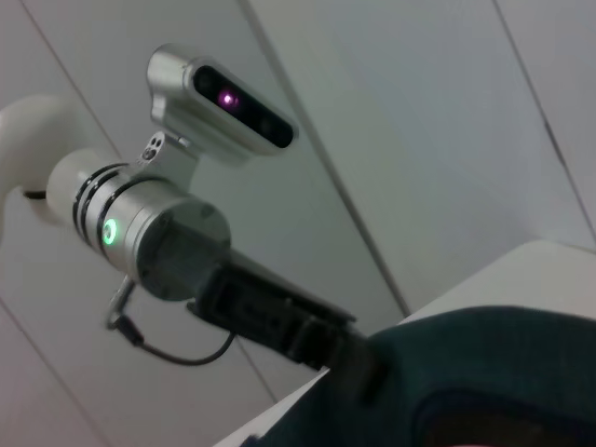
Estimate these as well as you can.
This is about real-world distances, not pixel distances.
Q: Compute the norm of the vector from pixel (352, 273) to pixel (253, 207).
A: Around 25.9 centimetres.
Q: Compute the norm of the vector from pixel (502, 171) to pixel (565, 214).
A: Around 8.1 centimetres.
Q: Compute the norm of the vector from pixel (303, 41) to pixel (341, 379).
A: Around 78.9 centimetres.
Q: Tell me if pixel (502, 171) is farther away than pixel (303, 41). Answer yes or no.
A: No.
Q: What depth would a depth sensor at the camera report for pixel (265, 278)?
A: Around 30.2 centimetres.
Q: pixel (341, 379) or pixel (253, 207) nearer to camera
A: Pixel (341, 379).
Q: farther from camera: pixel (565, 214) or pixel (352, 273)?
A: Pixel (352, 273).
